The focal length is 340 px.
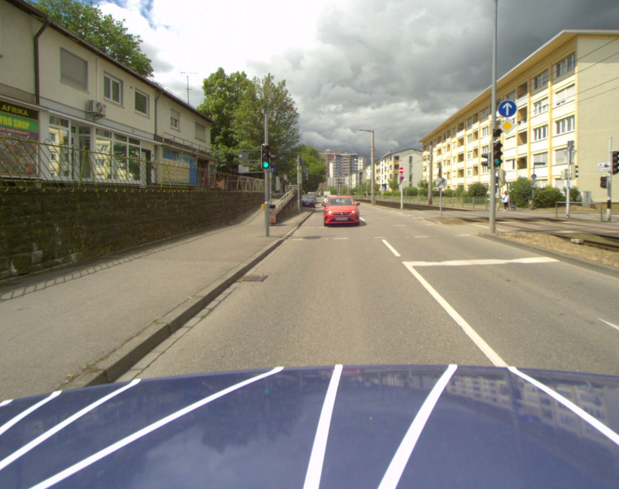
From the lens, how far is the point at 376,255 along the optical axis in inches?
365

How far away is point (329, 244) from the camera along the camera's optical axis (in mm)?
11259

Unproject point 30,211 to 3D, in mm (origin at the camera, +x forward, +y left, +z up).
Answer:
(6463, 4913, 639)

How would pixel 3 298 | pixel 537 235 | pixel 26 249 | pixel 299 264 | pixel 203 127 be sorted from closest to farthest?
1. pixel 3 298
2. pixel 26 249
3. pixel 299 264
4. pixel 537 235
5. pixel 203 127

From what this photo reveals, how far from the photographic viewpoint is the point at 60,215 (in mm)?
7089

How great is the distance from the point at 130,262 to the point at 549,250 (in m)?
10.6

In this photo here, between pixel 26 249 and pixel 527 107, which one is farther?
pixel 527 107

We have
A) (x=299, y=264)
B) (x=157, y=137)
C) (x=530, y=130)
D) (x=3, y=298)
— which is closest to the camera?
(x=3, y=298)

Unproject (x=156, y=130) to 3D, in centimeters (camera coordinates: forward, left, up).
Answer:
(2087, 931, 702)

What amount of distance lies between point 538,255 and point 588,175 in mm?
25113

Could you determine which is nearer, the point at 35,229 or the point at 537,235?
the point at 35,229

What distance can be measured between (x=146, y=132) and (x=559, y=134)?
109 ft

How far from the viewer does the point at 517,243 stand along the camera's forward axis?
9.79m

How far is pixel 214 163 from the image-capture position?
30816 mm

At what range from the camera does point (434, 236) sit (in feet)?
40.6

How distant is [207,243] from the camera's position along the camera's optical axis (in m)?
11.0

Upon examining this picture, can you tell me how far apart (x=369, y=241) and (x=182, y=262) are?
6.22 m

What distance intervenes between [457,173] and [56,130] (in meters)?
55.8

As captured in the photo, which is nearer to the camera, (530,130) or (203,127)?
(203,127)

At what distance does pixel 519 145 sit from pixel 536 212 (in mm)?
13746

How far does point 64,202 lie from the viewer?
7.24 meters

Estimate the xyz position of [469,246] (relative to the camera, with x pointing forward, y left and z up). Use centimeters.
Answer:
(985, -484, -7)

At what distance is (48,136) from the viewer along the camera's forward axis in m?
13.0
